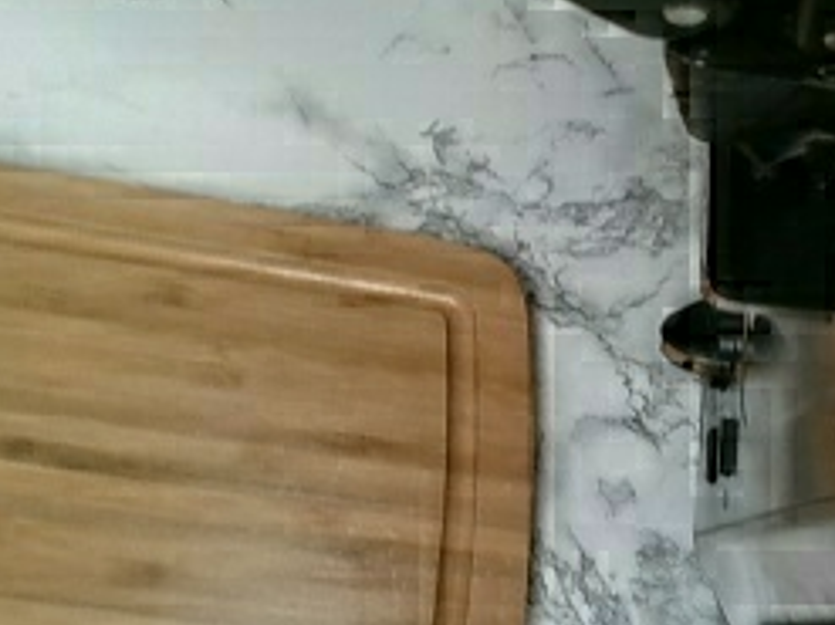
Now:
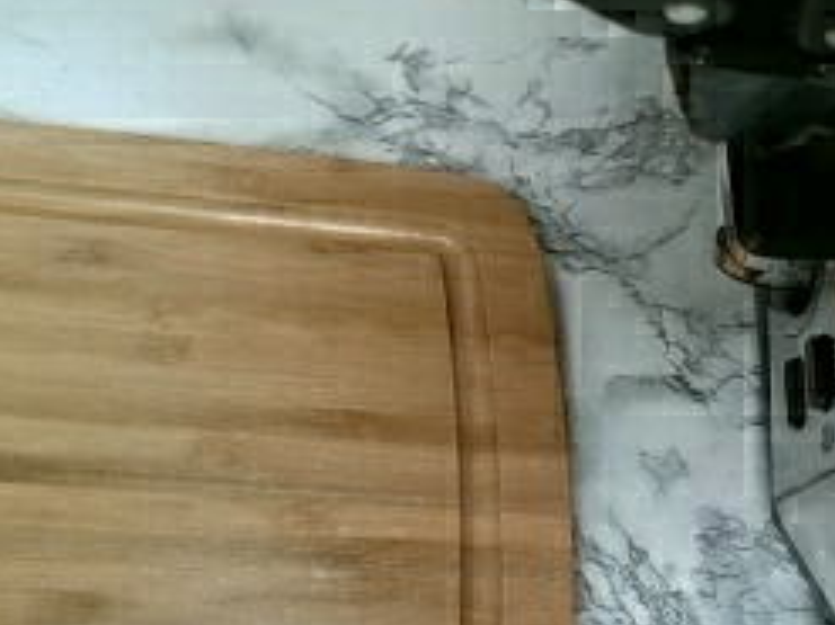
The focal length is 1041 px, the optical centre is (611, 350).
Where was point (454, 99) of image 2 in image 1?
[473, 172]
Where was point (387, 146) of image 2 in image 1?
[414, 211]
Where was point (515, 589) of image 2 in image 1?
[480, 586]
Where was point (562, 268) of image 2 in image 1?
[550, 322]
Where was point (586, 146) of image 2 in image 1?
[580, 218]
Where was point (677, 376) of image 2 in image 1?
[636, 419]
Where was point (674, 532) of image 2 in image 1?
[619, 547]
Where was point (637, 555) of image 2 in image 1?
[586, 564]
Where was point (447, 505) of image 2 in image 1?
[433, 516]
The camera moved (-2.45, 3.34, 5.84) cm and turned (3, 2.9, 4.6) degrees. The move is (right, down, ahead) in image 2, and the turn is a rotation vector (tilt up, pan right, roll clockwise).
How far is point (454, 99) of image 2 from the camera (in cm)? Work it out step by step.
Same point in image 1: (473, 172)
Lens distortion: small
With the camera's turn undone = (473, 172) rotated by (-3, -2.9, -4.6) degrees = (409, 240)
Parallax in y = 240 - 99 = 141 px
Pixels from centre = 240 - 350 = -110 px
Depth = (focal length × move down - pixels from centre × move ahead) / parallax = (1041 × 3.34 - (-110) × 5.84) / 141 = (3476.94 - (-642.4)) / 141 = 4119.34 / 141 = 29.2 cm
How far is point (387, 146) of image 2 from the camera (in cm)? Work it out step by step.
Same point in image 1: (414, 211)
Lens distortion: small
With the camera's turn undone = (414, 211) rotated by (-3, -2.9, -4.6) degrees = (352, 283)
Parallax in y = 283 - 146 = 137 px
Pixels from centre = 283 - 350 = -67 px
Depth = (focal length × move down - pixels from centre × move ahead) / parallax = (1041 × 3.34 - (-67) × 5.84) / 137 = (3476.94 - (-391.28)) / 137 = 3868.22 / 137 = 28.2 cm
